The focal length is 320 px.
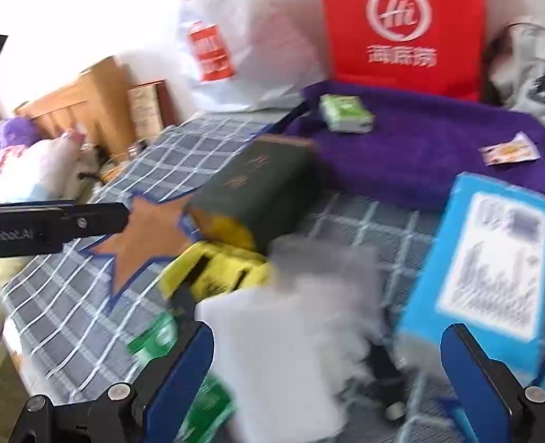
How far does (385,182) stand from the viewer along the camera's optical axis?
293mm

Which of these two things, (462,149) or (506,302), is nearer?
(506,302)

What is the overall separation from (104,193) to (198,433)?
0.395 metres

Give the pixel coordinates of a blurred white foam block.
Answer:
(289,365)

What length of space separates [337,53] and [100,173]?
3.200 feet

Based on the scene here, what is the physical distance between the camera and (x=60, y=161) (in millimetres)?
919

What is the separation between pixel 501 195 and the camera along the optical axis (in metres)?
0.206

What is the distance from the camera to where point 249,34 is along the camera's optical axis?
0.407 metres

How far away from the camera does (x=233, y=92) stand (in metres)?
0.503

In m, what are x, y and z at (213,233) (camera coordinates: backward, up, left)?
(-0.296, -0.010, 0.055)

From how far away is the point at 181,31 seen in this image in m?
0.473

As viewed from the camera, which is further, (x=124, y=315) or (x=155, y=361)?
(x=124, y=315)

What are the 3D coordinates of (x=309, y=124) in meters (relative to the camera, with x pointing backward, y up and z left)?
(-0.430, 0.133, -0.048)

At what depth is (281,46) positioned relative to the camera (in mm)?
442

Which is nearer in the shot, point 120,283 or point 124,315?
point 124,315

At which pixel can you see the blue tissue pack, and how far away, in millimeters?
[484, 265], 171 millimeters

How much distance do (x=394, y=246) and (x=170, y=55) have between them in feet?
2.557

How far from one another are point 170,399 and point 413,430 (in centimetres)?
16.6

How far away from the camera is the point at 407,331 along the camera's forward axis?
162 millimetres
